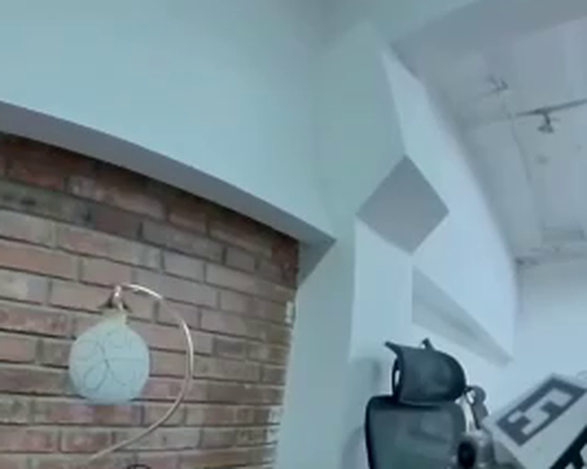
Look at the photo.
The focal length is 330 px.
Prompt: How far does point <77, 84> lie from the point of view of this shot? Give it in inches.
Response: 20.0

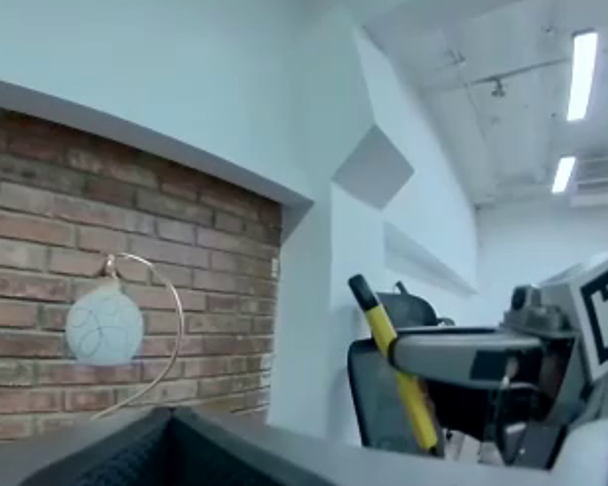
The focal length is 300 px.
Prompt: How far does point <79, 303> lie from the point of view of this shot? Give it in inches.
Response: 14.4

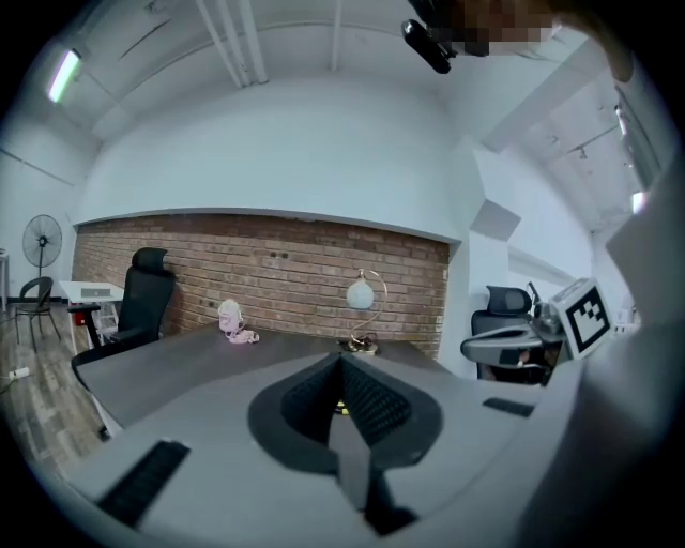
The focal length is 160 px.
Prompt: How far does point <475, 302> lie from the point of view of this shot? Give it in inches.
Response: 31.3

